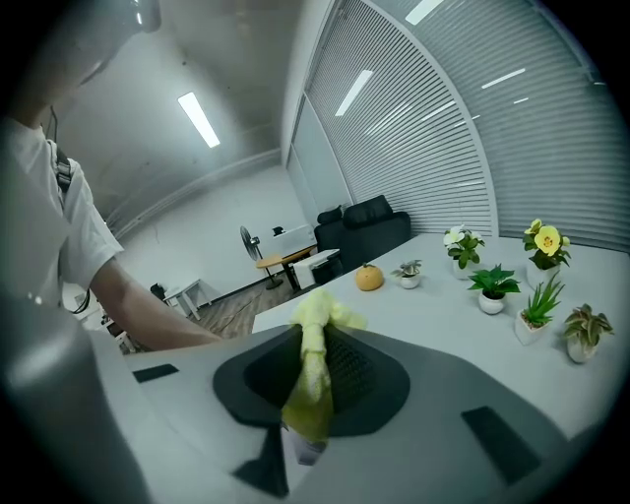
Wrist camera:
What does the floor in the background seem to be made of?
It seems to be made of wood or a wood-look material.
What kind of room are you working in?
An office.
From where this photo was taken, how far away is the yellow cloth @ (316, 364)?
about 0.088 m
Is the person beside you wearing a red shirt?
No, the shirt is white.
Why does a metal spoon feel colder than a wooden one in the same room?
Metal conducts heat away from your hand faster than wood does.
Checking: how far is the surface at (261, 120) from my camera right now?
about 2.148 m
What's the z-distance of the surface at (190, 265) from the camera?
about 3.096 m
